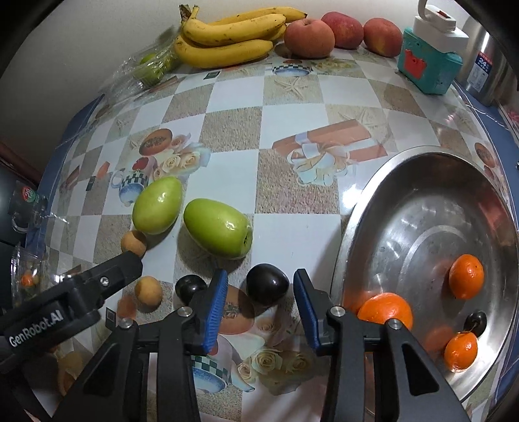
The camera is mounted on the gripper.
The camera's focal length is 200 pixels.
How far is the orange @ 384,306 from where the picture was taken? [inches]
4 in
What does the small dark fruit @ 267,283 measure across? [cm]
3 cm
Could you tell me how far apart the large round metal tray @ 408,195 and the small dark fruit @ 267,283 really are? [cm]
13 cm
